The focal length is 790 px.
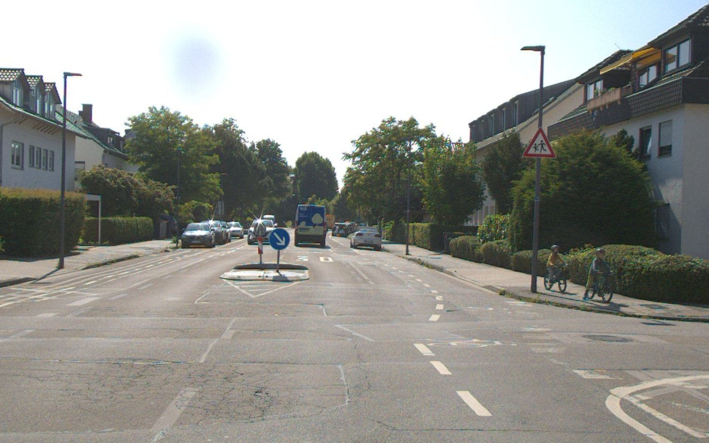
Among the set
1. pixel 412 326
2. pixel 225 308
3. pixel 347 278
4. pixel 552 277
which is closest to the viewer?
pixel 412 326

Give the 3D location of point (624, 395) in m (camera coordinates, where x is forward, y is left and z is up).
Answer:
(7.42, -2.51, -1.55)

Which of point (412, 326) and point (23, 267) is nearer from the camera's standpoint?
point (412, 326)

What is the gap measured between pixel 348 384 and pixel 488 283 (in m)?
15.1

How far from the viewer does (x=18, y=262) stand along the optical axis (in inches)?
1030

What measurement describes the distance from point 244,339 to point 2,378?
3.29 m

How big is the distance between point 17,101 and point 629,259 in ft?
122

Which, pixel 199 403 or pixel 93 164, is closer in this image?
pixel 199 403

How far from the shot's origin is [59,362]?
28.0ft

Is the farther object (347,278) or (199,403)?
(347,278)

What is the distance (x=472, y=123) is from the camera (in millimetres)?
65962

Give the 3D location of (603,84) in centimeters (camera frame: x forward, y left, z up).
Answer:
(3351, -1043, 547)

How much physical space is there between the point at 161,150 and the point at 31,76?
19.6 metres

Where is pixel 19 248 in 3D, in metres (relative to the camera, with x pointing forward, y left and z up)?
(29.10, 12.34, -0.93)

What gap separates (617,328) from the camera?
1248 cm

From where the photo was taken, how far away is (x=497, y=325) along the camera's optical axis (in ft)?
40.8

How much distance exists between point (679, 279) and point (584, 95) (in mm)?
23314

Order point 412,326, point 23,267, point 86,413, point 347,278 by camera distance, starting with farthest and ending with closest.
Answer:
point 23,267 → point 347,278 → point 412,326 → point 86,413

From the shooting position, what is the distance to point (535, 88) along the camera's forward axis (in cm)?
5125

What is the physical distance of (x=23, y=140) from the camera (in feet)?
150

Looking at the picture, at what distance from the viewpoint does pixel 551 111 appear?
47.2 m

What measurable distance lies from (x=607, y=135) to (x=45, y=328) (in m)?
22.1

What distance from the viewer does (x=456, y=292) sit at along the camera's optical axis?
1848cm
